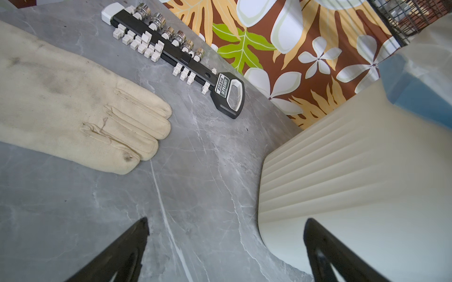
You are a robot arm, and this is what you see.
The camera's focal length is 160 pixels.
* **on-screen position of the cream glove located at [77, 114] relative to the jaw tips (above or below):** above
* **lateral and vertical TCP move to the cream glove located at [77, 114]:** 7.0 in to the left; 1.0 in up
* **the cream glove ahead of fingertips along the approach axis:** 5.0 in
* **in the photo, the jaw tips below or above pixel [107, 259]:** above
